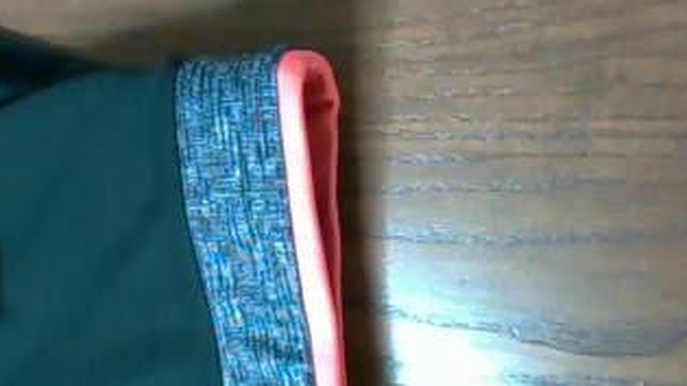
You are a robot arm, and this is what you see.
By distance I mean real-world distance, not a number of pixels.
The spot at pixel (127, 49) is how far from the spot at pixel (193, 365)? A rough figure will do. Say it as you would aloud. five inches
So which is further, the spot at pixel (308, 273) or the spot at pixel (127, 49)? the spot at pixel (127, 49)
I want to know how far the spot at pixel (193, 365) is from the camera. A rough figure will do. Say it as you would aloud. ten inches
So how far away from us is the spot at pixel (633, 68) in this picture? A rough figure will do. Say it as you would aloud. nine inches
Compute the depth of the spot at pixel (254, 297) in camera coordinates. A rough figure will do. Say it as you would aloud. nine inches
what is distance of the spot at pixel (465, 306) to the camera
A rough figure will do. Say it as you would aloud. ten inches
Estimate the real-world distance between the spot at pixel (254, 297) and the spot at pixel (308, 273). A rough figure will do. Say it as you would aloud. one inch
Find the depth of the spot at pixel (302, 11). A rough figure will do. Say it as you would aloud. ten inches
